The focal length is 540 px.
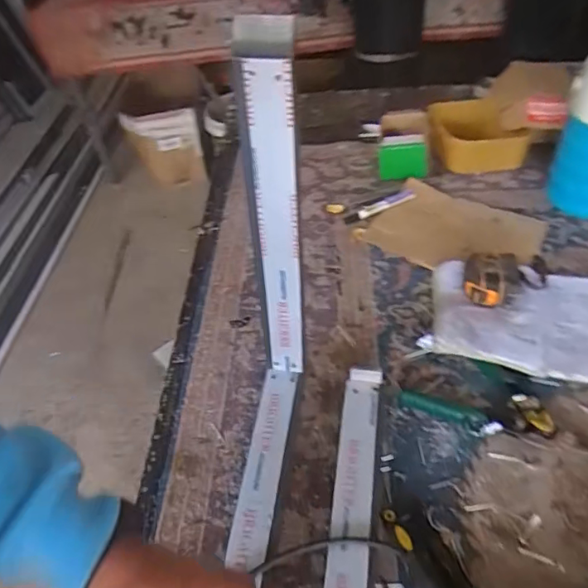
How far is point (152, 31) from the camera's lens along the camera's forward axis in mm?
1837

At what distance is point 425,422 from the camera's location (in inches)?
26.14

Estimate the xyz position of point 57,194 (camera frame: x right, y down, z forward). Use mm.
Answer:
(-882, -372, 2008)

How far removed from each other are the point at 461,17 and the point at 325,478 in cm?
172.7

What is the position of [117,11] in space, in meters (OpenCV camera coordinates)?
(-0.646, -1.034, 1.968)

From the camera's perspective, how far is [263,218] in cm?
53.5

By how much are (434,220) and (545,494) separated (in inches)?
19.11

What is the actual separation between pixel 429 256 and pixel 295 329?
0.344m

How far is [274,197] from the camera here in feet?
1.690

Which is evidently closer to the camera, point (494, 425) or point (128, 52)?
point (494, 425)

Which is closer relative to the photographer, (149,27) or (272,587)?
(272,587)

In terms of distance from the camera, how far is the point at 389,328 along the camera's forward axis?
0.776 metres

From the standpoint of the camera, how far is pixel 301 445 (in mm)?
655

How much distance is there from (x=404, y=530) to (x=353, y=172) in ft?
2.317

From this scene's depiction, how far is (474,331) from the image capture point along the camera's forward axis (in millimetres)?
728

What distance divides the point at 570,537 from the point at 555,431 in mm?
117

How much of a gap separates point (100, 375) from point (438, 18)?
1615 mm

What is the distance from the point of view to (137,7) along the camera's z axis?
187.3 cm

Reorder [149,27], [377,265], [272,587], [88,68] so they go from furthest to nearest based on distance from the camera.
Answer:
1. [88,68]
2. [149,27]
3. [377,265]
4. [272,587]

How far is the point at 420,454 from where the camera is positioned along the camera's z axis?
63.6 centimetres

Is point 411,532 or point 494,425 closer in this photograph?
point 411,532

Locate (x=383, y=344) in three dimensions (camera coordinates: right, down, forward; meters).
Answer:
(0.124, 0.070, 0.753)

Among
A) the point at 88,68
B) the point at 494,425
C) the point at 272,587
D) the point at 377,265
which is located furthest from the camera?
the point at 88,68
